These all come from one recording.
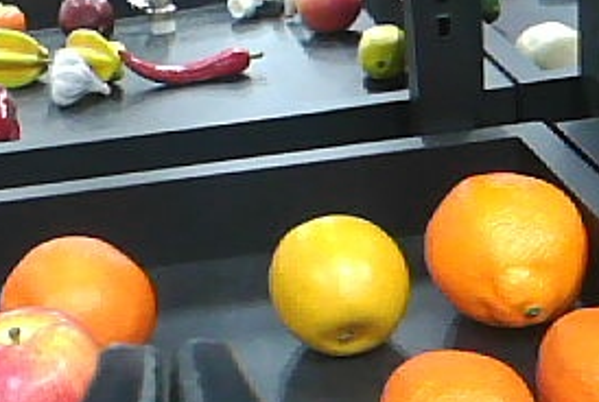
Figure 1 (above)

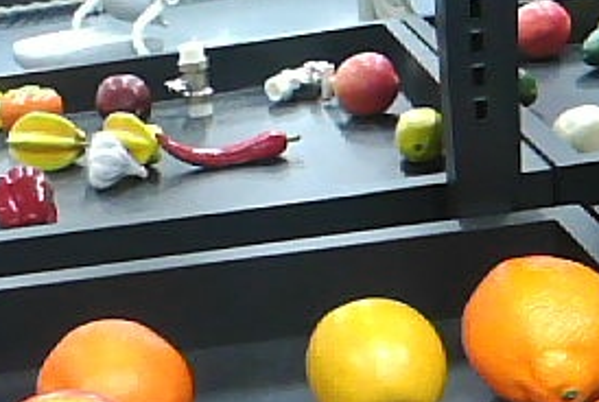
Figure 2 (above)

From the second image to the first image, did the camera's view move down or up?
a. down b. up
a

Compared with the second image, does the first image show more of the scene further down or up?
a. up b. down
b

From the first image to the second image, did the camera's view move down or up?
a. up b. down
a

